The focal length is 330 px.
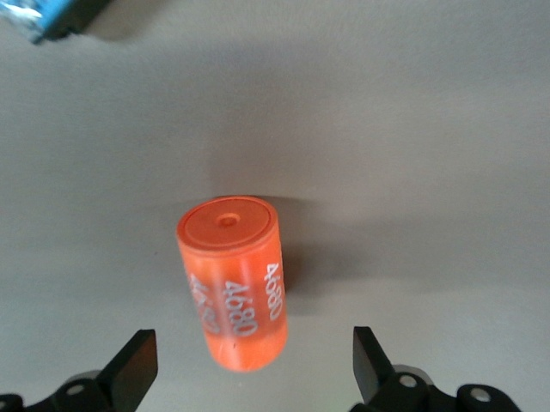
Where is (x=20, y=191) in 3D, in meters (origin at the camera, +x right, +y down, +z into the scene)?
(-0.135, -0.009, 0.173)

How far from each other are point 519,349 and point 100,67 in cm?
28.2

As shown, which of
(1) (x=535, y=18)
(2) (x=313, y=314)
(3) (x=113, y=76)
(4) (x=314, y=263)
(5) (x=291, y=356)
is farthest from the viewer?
(5) (x=291, y=356)

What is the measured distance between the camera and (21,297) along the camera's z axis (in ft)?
0.713

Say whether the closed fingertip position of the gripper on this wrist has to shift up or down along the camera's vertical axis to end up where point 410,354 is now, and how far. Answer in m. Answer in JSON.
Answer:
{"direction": "down", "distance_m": 0.034}

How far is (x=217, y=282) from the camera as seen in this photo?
139 millimetres

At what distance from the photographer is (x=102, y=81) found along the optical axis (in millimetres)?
141

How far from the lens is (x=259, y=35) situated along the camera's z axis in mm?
127

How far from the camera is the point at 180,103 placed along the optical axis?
0.144 metres

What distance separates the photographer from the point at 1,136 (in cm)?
15.7

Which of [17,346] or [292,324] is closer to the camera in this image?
[292,324]

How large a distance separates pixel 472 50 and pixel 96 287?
0.764ft

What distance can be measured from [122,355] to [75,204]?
91 millimetres

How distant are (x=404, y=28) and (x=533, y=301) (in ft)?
0.555

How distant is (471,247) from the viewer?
0.172 meters

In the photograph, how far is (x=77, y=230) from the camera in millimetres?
184

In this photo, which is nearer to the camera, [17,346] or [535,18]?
[535,18]

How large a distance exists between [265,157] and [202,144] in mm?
29

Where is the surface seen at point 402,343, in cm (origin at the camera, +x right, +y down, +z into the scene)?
(8.1, 8.7, 21.6)

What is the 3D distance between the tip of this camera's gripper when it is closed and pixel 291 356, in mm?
80

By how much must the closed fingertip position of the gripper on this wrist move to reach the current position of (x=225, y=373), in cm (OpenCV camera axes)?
(-2.9, 6.0, 8.3)

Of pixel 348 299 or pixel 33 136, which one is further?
pixel 348 299

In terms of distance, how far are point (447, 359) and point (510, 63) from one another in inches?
7.25

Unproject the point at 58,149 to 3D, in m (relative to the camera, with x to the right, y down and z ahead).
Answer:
(-0.106, -0.029, 0.159)

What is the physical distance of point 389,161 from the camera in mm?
151

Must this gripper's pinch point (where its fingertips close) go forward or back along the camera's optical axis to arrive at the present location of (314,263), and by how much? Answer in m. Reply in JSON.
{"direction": "forward", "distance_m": 0.022}

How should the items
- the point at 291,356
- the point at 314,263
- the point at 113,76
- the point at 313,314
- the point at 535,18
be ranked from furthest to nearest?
the point at 291,356
the point at 313,314
the point at 314,263
the point at 113,76
the point at 535,18
